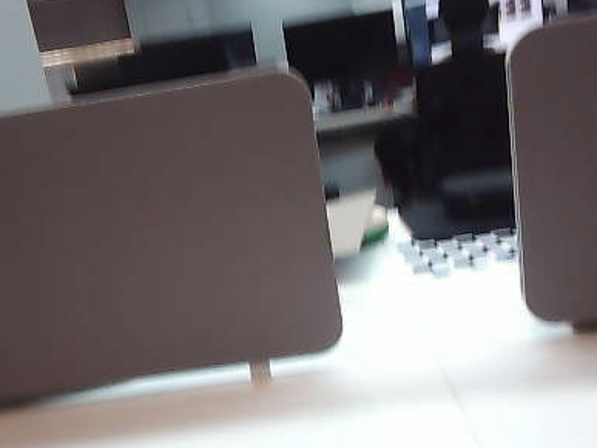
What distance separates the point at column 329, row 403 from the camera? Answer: Roughly 72.5 cm.
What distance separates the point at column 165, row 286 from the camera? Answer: Roughly 76.3 cm.
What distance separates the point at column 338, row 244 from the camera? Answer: Roughly 116.5 cm.
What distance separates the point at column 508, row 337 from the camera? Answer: Roughly 82.1 cm.
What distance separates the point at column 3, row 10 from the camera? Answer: Roughly 232.6 cm.
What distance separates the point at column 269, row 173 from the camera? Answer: Roughly 73.2 cm.
